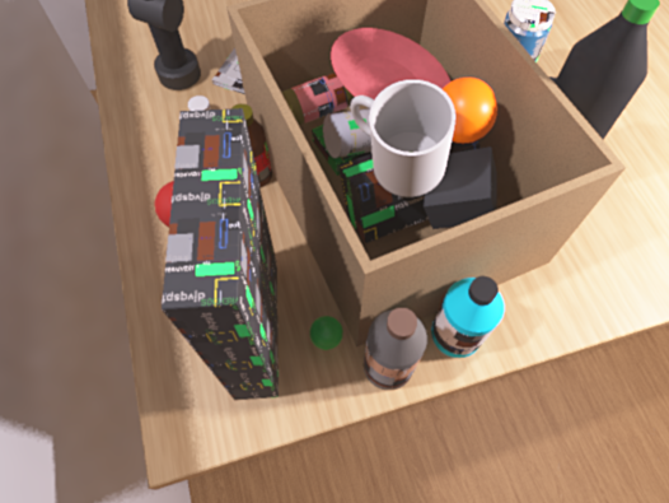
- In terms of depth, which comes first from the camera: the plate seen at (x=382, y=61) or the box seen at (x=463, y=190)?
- the box
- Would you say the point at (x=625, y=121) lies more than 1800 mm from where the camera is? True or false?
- false
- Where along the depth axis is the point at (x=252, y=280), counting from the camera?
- approx. 465 mm
